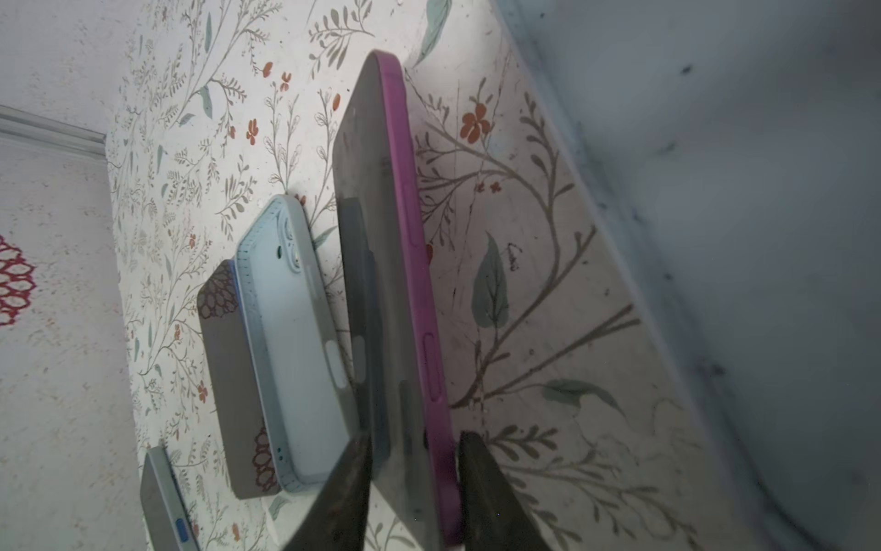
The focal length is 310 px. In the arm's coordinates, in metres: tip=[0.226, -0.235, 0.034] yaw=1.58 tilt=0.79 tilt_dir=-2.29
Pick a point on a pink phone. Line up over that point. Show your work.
Pink phone: at (417, 446)
Where the gripper would land: (411, 451)
Offset right in the picture ≈ 0.008 m
Offset up in the picture ≈ 0.006 m
Picture right, in the arm's axes = (cos(yaw), sin(yaw)) = (cos(1.58), sin(1.58)) = (-0.009, 1.000)
Picture up, in the arm's axes = (-sin(yaw), cos(yaw)) = (-1.000, -0.009)
Move = offset right × picture right + offset up × picture up = 0.008 × (-0.009, 1.000) + 0.006 × (-1.000, -0.009) = (-0.006, 0.008) m
Goal = tip + move = (0.226, -0.235) + (-0.006, 0.008) = (0.220, -0.227) m
Distance to move = √((-0.006)² + 0.008²) = 0.010 m
Lined up already (within 0.02 m)? 0.010 < 0.02, so yes
